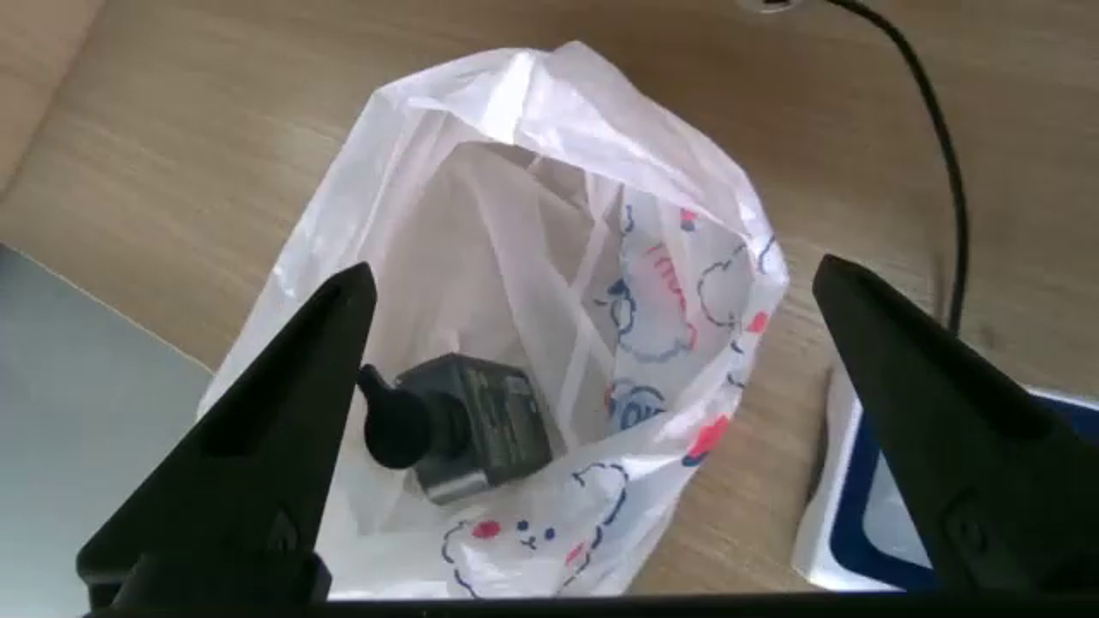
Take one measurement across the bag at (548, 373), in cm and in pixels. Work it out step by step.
Physical size ≈ 24.4 cm
Edges: (297, 227), (702, 463)
Size in pixels = √((702 - 297)² + (463 - 227)²) = 469 px
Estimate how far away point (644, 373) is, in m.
0.312
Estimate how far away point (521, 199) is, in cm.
35.6
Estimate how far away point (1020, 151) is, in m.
0.291
